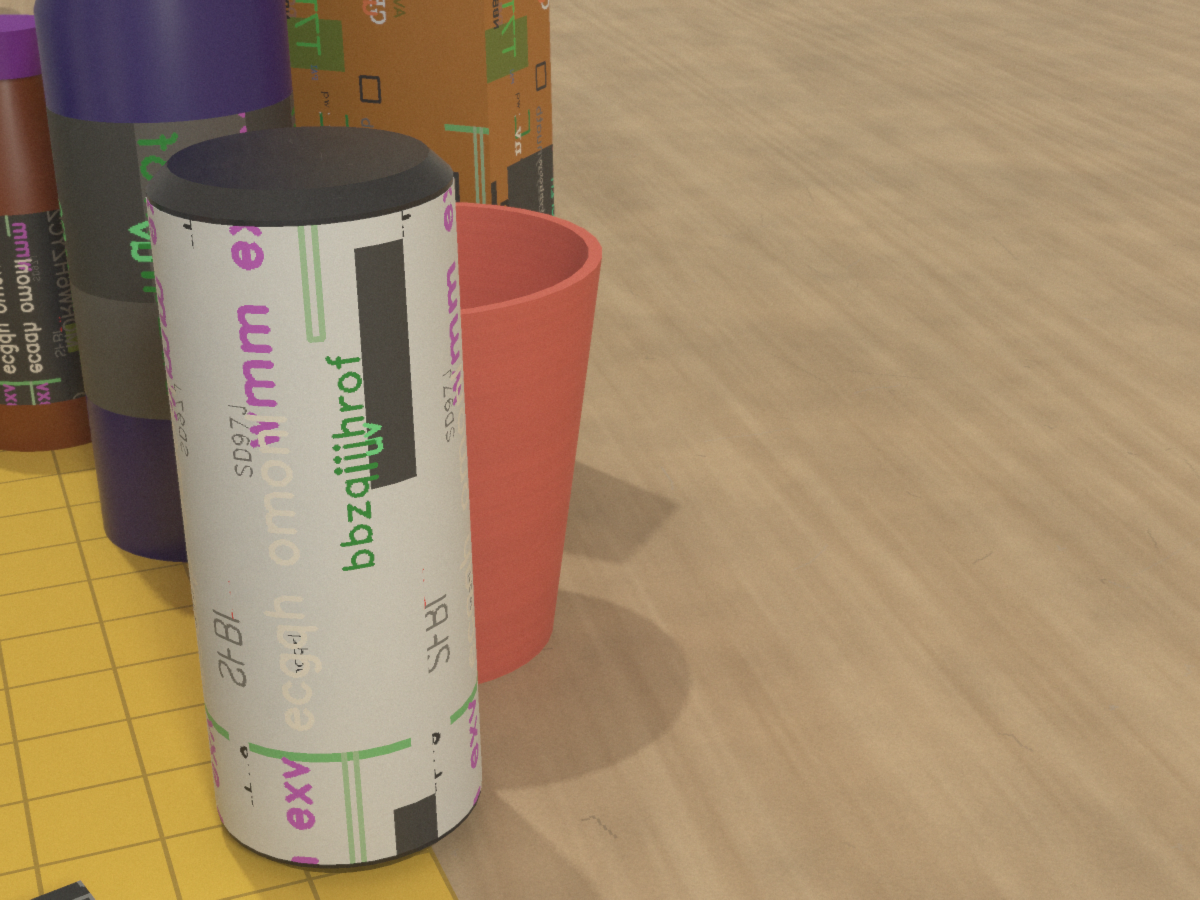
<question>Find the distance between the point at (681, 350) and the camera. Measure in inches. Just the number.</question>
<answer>24.0</answer>
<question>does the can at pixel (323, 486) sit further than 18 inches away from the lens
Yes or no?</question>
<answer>no</answer>
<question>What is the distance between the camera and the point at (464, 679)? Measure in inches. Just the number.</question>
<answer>13.6</answer>
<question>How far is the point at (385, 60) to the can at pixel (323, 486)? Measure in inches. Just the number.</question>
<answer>7.4</answer>
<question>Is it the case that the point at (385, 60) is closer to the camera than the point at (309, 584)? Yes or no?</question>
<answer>no</answer>
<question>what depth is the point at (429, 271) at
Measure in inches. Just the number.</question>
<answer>12.1</answer>
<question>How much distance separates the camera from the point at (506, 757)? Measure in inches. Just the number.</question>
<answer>15.1</answer>
